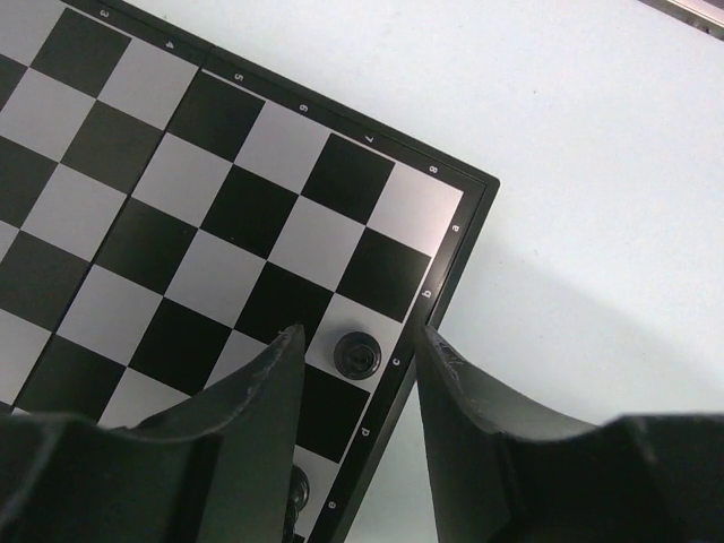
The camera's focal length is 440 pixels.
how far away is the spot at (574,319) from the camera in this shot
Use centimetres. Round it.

It's about 21cm away.

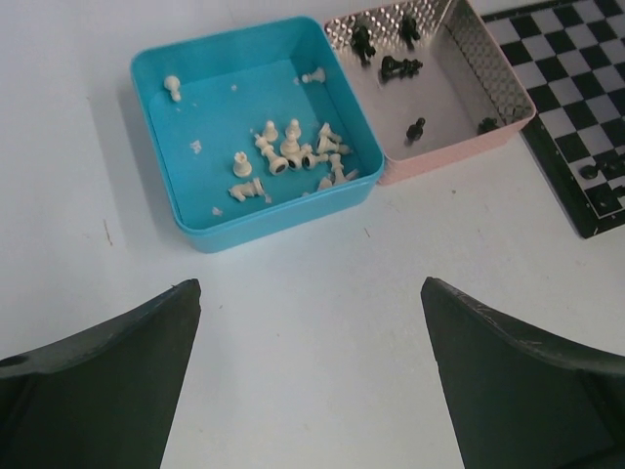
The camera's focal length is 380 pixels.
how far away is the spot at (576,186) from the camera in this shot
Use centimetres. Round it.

It's about 39cm away.

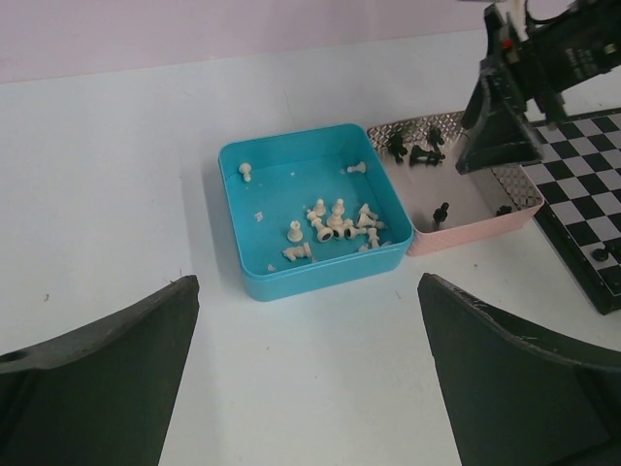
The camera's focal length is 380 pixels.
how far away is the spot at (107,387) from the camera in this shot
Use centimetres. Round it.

It's about 8cm away.

